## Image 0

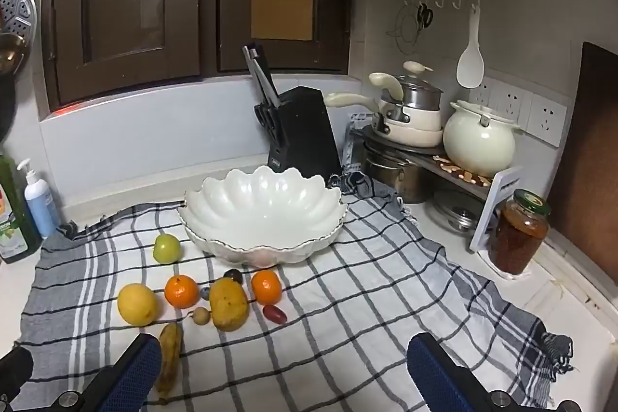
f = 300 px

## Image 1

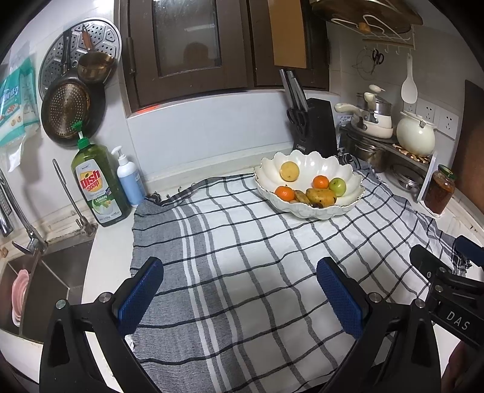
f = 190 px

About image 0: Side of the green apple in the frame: left.
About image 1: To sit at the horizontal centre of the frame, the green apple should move left.
